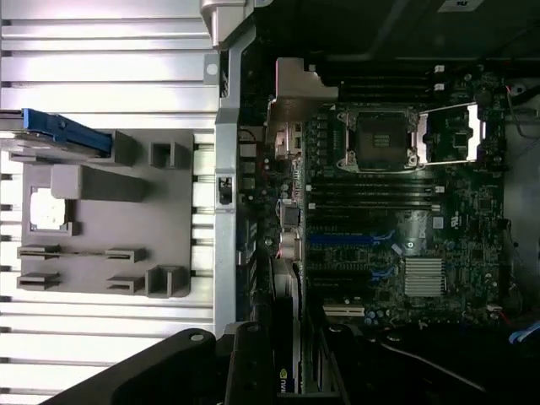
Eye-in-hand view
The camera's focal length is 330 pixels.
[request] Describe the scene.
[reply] An open computer case on the right shows a dark motherboard with its processor socket frame swung open. On the left, a grey fixture plate with several holders rests on a slatted metallic surface. Dark gripper parts reach in from the bottom edge.
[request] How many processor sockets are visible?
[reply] Just one
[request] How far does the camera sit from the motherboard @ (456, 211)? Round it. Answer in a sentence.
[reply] The motherboard @ (456, 211) is at a depth of 0.39 meters.
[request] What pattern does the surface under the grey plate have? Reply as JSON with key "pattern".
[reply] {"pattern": "horizontal slats"}
